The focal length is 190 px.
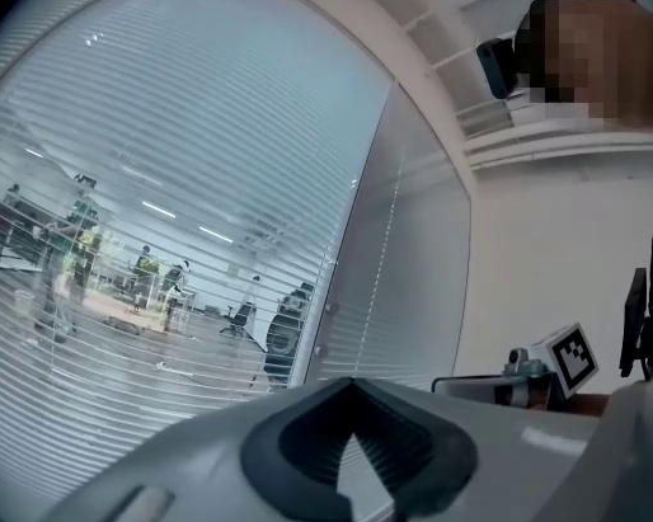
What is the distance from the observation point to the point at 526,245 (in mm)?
956

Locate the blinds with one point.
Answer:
[134,276]

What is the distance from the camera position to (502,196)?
1234 millimetres

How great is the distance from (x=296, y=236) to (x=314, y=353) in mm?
279

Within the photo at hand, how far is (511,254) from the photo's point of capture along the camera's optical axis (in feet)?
3.315

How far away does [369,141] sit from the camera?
623mm

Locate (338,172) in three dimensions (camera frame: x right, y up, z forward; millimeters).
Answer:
(31, 256, 531)

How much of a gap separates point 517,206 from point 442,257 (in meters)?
1.062

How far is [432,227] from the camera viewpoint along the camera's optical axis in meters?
0.841

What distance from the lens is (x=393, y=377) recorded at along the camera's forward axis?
1.937 ft

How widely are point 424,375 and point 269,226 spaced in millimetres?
890

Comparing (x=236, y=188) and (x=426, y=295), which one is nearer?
(x=236, y=188)

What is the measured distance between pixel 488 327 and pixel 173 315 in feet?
4.881

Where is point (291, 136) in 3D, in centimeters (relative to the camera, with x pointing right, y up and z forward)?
(-9.3, 31.6, 45.1)

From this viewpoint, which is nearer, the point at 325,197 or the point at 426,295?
the point at 325,197

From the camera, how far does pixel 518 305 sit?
0.849 meters

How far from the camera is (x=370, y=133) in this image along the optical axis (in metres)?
0.634

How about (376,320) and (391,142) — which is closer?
(376,320)
